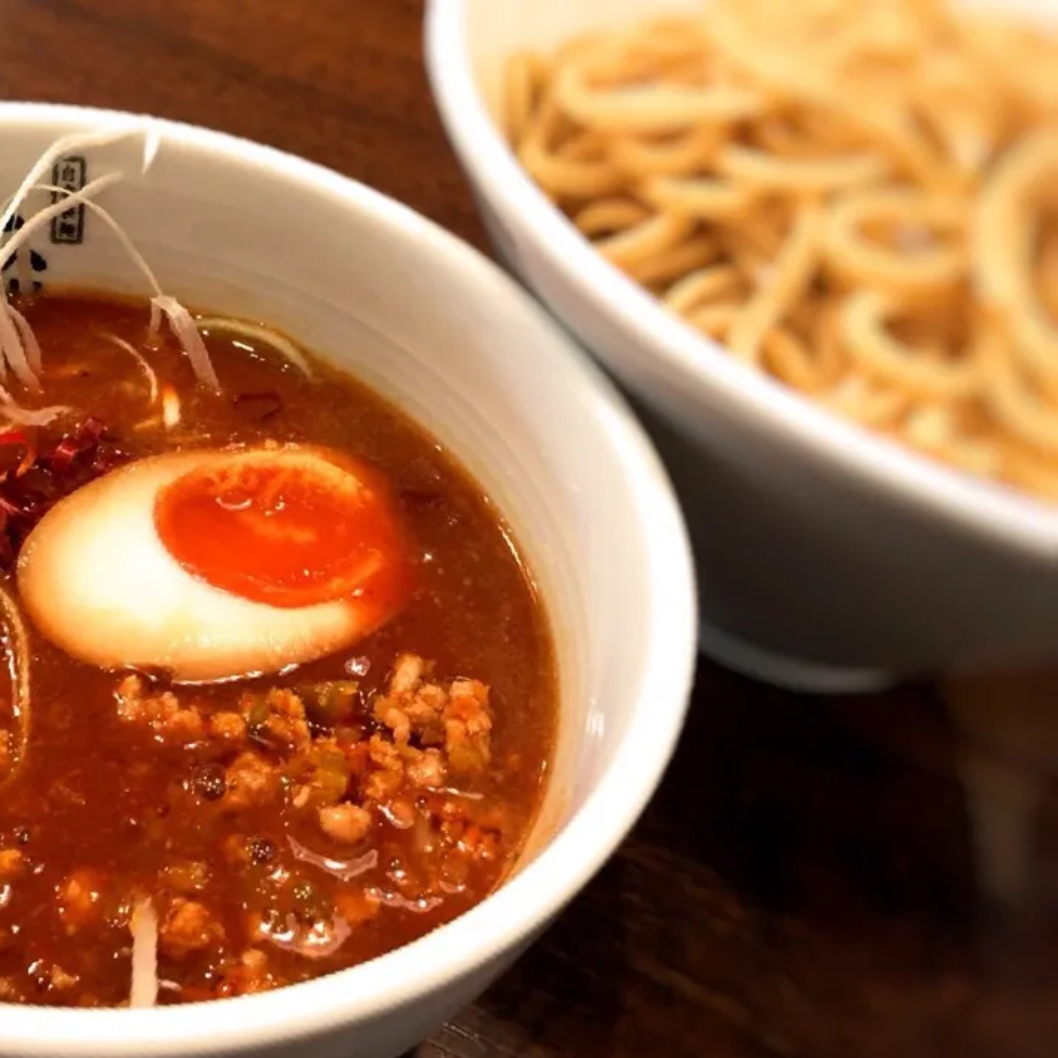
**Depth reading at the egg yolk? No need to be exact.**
About 29 centimetres from the camera.

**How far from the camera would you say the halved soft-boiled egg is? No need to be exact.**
It's 28 centimetres away.

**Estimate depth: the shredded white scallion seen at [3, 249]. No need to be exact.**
Around 30 centimetres.

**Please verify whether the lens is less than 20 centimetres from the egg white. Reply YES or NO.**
NO

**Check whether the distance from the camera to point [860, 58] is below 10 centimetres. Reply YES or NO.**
NO

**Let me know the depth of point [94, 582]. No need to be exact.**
Close to 28 centimetres.

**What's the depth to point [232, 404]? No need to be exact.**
Somewhere near 30 centimetres.

